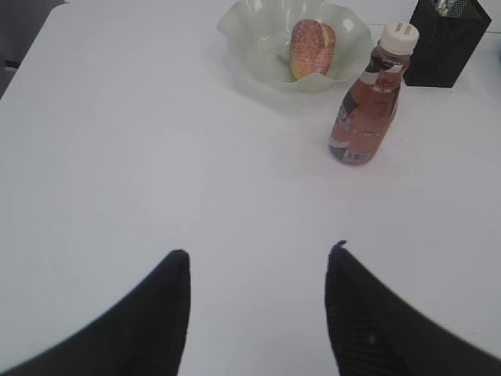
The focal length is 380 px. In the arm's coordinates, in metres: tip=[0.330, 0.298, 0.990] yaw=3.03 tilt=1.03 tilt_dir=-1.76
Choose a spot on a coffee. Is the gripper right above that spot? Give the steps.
Coffee: at (369, 105)
Going straight down, the gripper lands: below the image
Offset right in the image ≈ 0.134 m
Offset up in the image ≈ 0.247 m
Image right, in the arm's axes = (cos(yaw), sin(yaw)) = (cos(3.03), sin(3.03)) = (-0.994, 0.111)
Image up, in the arm's axes = (-sin(yaw), cos(yaw)) = (-0.111, -0.994)
Move = offset right × image right + offset up × image up = 0.134 × (-0.994, 0.111) + 0.247 × (-0.111, -0.994) = (-0.161, -0.231) m
New position = tip + move = (0.330, 0.298) + (-0.161, -0.231) = (0.169, 0.067) m
Distance to move = √((-0.161)² + (-0.231)²) = 0.282 m
Lined up (within 0.02 m)? 0.282 ≥ 0.02, so no
